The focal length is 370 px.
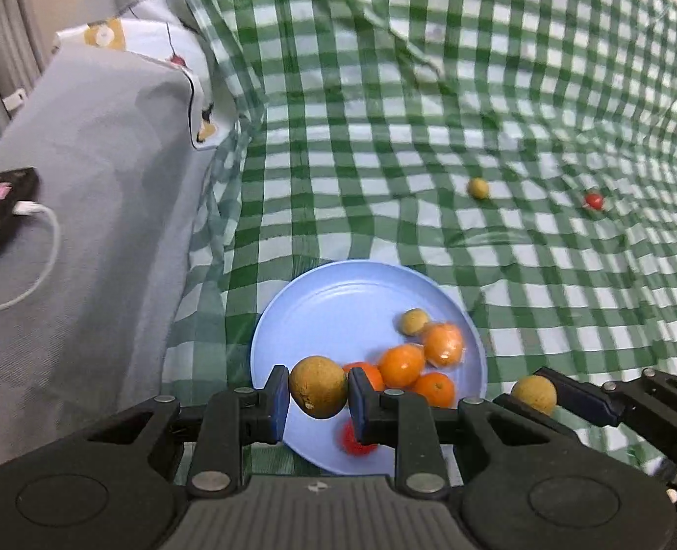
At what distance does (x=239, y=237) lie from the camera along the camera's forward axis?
1.213 ft

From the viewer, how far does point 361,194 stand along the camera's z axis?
0.434 meters

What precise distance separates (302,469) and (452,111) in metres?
0.532

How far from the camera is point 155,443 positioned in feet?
0.218

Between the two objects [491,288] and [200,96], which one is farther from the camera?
[200,96]

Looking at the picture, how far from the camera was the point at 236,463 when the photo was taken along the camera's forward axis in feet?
0.209

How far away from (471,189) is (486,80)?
25.8 cm

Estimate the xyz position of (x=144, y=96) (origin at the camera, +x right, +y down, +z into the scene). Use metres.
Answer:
(-0.202, -0.192, 0.314)

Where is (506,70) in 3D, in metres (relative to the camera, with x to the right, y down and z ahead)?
(0.301, -0.362, 0.524)

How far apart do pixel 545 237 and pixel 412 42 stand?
35.9cm

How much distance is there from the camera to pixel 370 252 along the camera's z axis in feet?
1.222

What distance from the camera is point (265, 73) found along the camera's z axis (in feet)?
1.629

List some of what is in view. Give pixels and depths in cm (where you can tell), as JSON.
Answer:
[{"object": "blurred red fruit", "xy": [351, 442]}, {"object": "white cable", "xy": [57, 243]}, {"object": "grey cushion", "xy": [85, 205], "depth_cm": 22.9}, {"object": "blue plate", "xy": [331, 298], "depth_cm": 33.5}, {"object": "tan round fruit", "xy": [318, 387], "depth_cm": 13.0}, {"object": "green checked cloth", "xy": [429, 131], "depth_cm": 51.9}]

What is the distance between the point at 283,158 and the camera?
468 mm

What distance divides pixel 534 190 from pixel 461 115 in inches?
6.47

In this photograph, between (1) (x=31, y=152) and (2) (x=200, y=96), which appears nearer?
(1) (x=31, y=152)

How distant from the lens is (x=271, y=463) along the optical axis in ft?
0.821

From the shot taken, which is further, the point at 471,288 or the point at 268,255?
the point at 471,288
